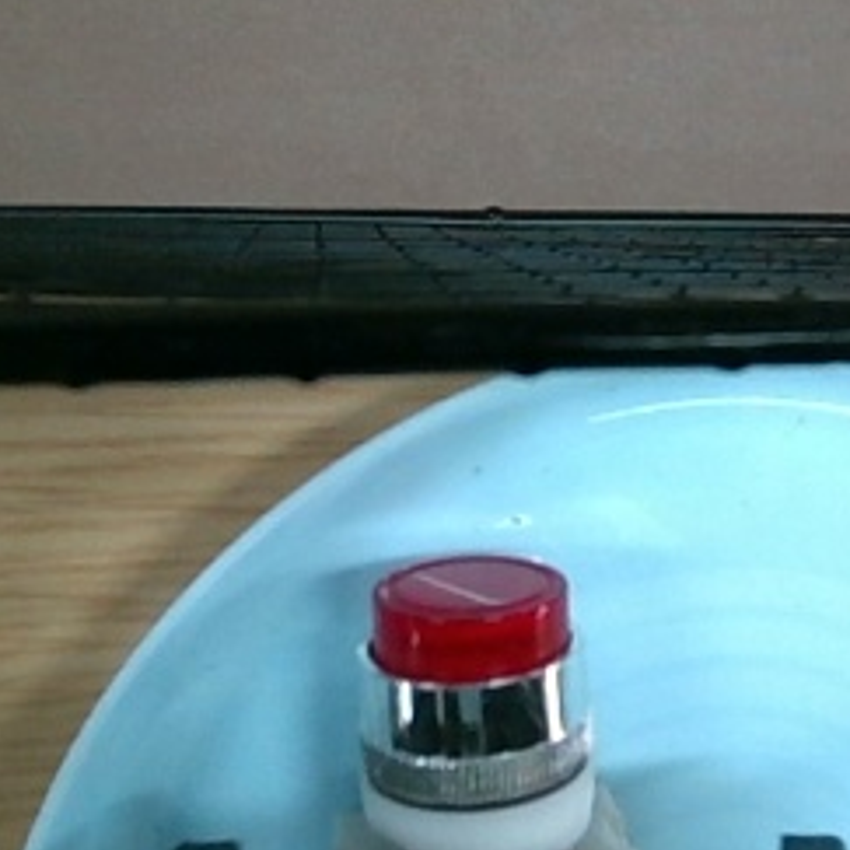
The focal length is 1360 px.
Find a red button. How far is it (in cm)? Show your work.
Location: (459, 617)
Endpoints: (376, 620), (568, 620)
Size in the image = 568 - 376 = 192 px
Real size ~ 2.3 cm
Distance = focal length * real size / size in the image = 1360 * 2.3 / 192 = 16.3 cm
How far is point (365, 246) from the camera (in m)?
0.24
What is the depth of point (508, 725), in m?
0.16
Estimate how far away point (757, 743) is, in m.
0.19
